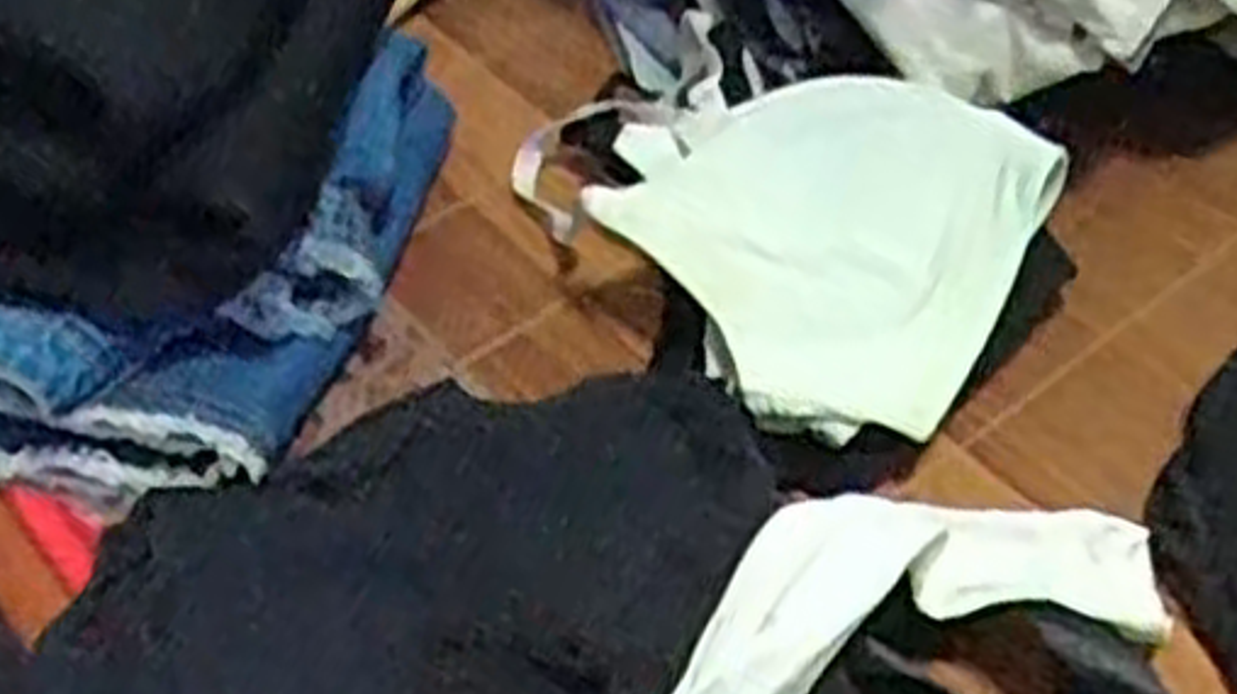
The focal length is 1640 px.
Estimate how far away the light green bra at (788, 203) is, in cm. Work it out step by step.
Endpoints: (532, 132), (982, 357)
Physical size ≈ 20.7 cm
Apparent size = √((982 - 532)² + (357 - 132)²) = 503 px
Distance = focal length × physical size / apparent size = 1640 × 20.7 / 503 = 67.5 cm
